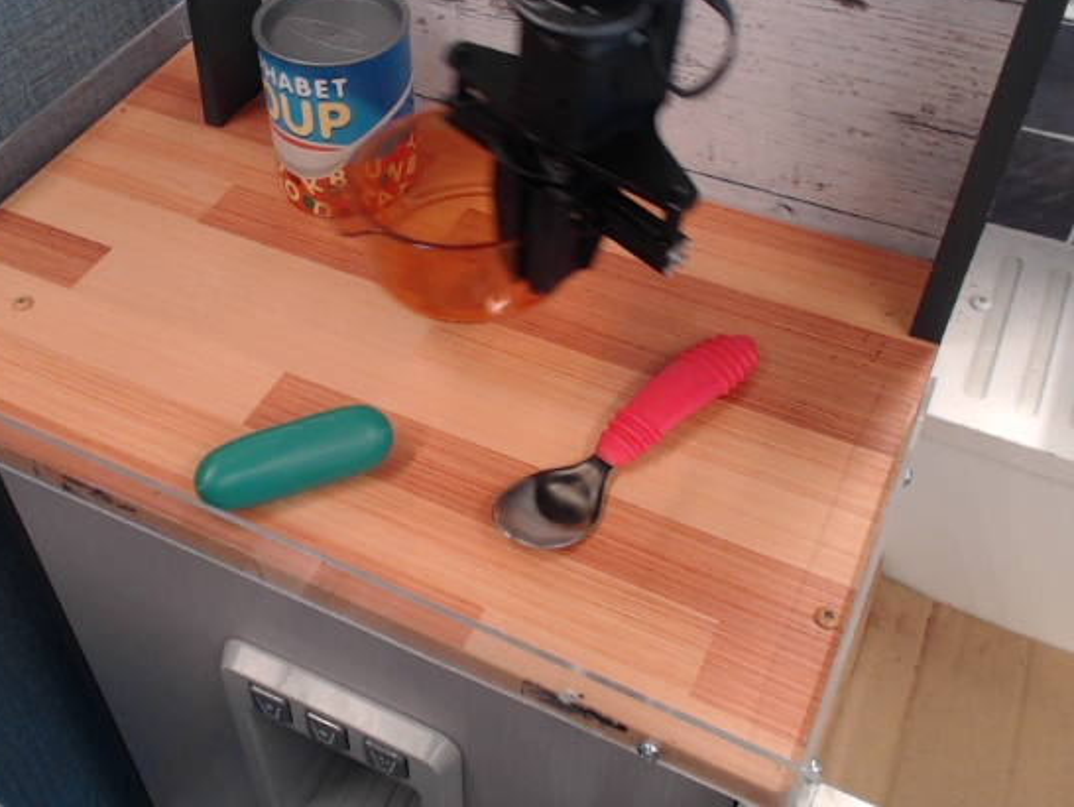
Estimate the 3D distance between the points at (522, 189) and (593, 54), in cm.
6.5
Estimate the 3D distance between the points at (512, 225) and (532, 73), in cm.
5.9
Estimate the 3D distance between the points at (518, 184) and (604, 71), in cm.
5.4
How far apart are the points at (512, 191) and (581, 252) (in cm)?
3.8
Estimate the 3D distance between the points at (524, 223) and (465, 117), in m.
0.042
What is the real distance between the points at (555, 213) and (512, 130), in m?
0.033
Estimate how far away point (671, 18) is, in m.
0.361
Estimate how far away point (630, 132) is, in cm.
37.2
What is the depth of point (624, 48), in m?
0.352
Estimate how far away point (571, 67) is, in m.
0.348
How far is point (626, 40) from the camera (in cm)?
35.0
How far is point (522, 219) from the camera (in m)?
0.406
